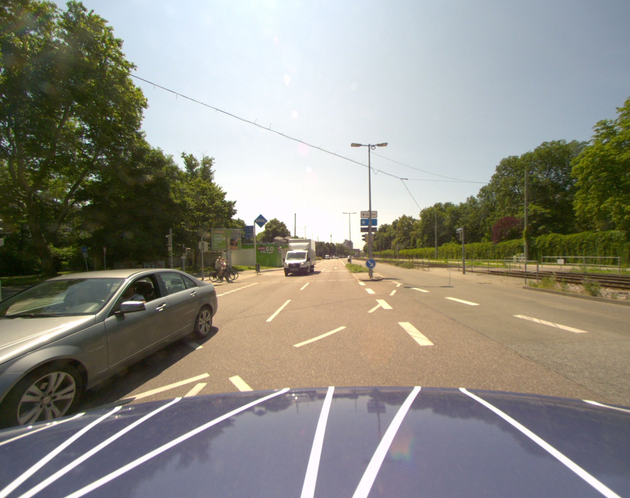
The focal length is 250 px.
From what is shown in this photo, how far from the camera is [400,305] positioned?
7.90m

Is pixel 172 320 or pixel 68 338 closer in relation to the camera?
pixel 68 338

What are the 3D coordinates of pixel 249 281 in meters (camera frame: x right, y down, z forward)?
(-4.75, 2.45, 19.30)

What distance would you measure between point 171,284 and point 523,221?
39.4 m

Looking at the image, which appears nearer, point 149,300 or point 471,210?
point 149,300

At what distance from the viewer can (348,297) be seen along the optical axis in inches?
393

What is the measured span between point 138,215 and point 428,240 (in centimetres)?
6014

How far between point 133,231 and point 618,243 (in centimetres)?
4200

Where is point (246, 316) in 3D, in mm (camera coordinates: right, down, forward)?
(-1922, 1960, 7405)

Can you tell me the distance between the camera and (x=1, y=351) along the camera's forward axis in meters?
2.67

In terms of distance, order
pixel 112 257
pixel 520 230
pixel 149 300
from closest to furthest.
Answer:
pixel 149 300, pixel 112 257, pixel 520 230

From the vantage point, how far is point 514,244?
96.1 ft

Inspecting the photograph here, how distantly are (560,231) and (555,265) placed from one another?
7.47 m

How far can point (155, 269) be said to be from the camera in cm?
2898

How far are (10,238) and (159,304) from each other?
172 ft

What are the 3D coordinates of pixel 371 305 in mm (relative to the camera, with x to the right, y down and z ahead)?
(1869, 1858, 8137)

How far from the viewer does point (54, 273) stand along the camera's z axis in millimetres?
25505

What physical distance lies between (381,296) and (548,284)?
781cm

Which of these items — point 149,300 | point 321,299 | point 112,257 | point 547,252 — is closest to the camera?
point 149,300

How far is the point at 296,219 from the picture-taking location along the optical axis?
179 feet

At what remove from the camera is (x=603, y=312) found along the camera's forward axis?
20.9ft

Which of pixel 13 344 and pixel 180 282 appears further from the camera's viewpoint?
pixel 180 282

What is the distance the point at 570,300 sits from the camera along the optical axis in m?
8.04
